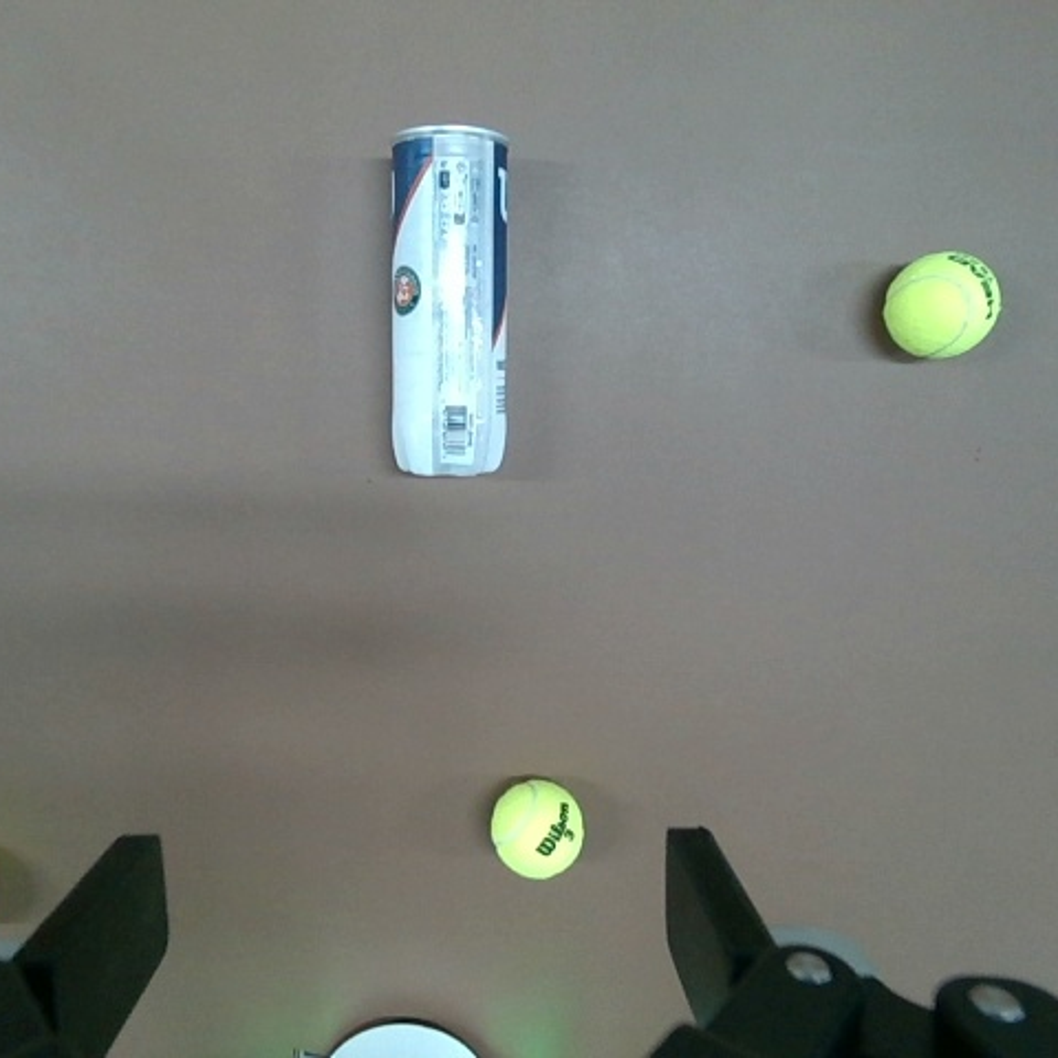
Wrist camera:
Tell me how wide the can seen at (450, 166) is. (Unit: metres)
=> I'd estimate 0.071 metres.
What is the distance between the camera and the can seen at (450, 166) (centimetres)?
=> About 50.6 centimetres.
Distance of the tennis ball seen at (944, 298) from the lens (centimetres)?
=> Approximately 53.1 centimetres.
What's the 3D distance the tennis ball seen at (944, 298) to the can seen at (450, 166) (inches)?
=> Roughly 12.5 inches in a straight line.
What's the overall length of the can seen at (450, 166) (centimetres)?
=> close to 20.8 centimetres
